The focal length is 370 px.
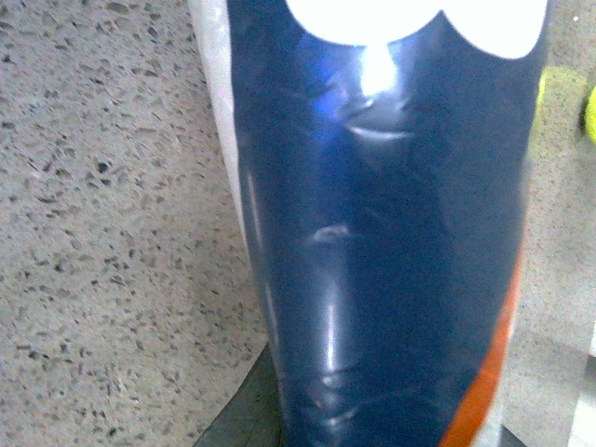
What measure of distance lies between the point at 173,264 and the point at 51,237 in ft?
0.11

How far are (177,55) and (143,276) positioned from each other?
0.216ft

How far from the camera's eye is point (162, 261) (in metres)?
0.11

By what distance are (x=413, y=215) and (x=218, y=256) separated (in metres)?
0.08

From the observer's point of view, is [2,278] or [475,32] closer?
[475,32]

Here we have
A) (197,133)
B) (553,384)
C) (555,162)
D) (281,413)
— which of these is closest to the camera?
(281,413)

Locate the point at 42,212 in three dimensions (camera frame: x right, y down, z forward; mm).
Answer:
(-66, -4, 94)

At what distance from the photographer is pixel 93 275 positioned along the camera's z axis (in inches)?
4.07

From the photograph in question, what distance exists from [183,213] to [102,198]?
23mm

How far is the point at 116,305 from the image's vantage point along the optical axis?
108 millimetres

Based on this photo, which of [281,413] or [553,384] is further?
[553,384]

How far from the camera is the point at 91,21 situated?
9.4cm

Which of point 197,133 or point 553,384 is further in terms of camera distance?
point 553,384

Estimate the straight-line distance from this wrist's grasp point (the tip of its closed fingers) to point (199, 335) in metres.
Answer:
0.05

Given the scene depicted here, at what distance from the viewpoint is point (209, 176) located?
0.12m

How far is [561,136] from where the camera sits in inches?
10.02

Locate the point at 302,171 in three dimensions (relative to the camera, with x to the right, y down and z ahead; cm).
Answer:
(0.1, -0.9, 5.9)

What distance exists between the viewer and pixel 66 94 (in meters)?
0.09

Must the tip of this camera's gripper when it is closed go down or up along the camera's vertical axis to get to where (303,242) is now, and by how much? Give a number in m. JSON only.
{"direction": "up", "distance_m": 0.020}

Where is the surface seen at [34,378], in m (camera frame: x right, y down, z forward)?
(-0.071, 0.041, 0.099)

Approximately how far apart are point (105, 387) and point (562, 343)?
1.162 ft

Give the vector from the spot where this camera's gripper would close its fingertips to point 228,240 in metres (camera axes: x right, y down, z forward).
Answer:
(-0.031, -0.018, 0.025)

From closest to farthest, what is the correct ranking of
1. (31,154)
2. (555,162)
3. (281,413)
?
(281,413)
(31,154)
(555,162)

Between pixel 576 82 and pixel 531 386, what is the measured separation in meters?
0.23

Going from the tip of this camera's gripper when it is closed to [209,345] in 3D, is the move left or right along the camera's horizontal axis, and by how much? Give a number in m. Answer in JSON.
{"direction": "left", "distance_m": 0.038}

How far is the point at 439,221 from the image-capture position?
6.2 cm

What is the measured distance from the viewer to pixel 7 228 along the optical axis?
0.298ft
